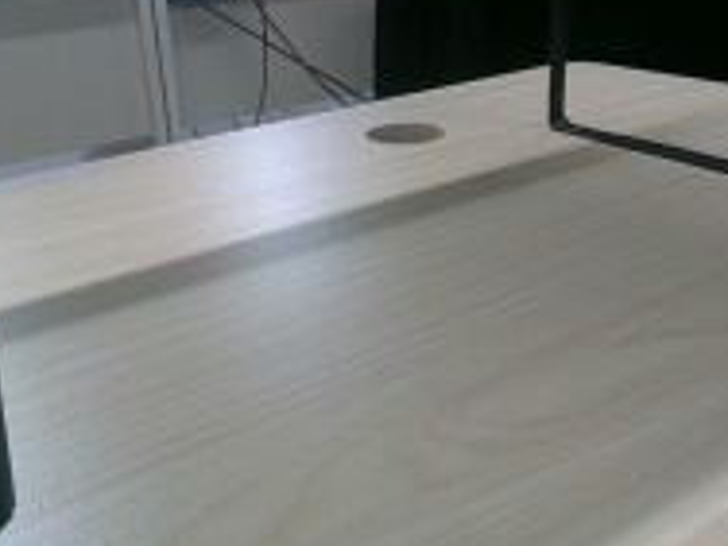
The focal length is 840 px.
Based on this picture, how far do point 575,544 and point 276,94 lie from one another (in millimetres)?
1664

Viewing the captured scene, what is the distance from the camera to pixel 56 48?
1.52 metres

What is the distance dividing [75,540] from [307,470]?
0.205 ft

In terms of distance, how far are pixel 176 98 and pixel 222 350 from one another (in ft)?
4.80

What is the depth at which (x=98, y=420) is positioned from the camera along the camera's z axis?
25.3cm

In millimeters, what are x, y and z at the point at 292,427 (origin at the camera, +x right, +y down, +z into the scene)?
(-22, 46, 249)

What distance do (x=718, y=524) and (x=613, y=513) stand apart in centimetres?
2.5

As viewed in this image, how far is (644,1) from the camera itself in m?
1.25

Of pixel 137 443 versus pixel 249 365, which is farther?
pixel 249 365

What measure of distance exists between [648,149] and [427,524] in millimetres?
350

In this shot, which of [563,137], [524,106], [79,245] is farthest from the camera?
[524,106]

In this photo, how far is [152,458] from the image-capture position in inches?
9.27

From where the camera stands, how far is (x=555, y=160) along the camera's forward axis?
0.48 metres

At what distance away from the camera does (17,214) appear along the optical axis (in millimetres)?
423

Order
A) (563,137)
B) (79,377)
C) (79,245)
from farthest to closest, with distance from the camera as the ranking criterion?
(563,137) → (79,245) → (79,377)

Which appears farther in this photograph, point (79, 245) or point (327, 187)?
point (327, 187)

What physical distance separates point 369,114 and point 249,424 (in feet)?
1.24

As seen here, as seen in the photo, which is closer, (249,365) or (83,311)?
(249,365)

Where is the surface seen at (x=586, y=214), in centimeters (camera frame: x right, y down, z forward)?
(10.6, -2.8, 40.6)

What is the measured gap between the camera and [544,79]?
684mm

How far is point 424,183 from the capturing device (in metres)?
0.46

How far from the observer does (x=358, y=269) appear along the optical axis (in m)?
0.35

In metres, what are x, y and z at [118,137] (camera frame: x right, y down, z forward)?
(-0.483, -0.265, 1.637)
